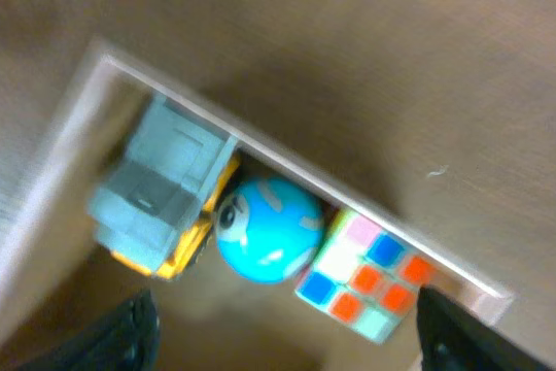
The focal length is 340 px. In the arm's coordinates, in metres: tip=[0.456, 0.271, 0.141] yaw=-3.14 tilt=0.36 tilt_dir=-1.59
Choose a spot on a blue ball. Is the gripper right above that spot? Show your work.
Blue ball: pixel (271, 226)
Spot straight below the gripper: (277, 241)
Offset right in the picture ~ -0.003 m
Offset up in the picture ~ 0.008 m
Picture right, in the arm's axes = (cos(yaw), sin(yaw)) = (cos(-3.14), sin(-3.14)) = (-1.000, -0.002)
Picture up, in the arm's axes = (-sin(yaw), cos(yaw)) = (0.002, -1.000)
Move = offset right * picture right + offset up * picture up = -0.003 * (-1.000, -0.002) + 0.008 * (0.002, -1.000) = (0.003, -0.008) m
Target = tip + move = (0.456, 0.271) + (0.003, -0.008) = (0.459, 0.263) m
Distance to move = sqrt(0.003**2 + (-0.008)**2) = 0.009 m
Lined up (within 0.02 m)? 0.009 < 0.02, so yes
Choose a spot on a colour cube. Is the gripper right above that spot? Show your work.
Colour cube: pixel (367, 274)
Spot straight below the gripper: (277, 241)
Offset right in the picture ~ 0.049 m
Offset up in the picture ~ -0.020 m
Picture right, in the arm's axes = (cos(yaw), sin(yaw)) = (cos(-3.14), sin(-3.14)) = (-1.000, -0.002)
Picture up, in the arm's axes = (-sin(yaw), cos(yaw)) = (0.002, -1.000)
Move = offset right * picture right + offset up * picture up = 0.049 * (-1.000, -0.002) + (-0.020) * (0.002, -1.000) = (-0.049, 0.020) m
Target = tip + move = (0.456, 0.271) + (-0.049, 0.020) = (0.407, 0.291) m
Distance to move = sqrt((-0.049)**2 + 0.020**2) = 0.053 m
Lined up (within 0.02 m)? 0.053 >= 0.02, so no
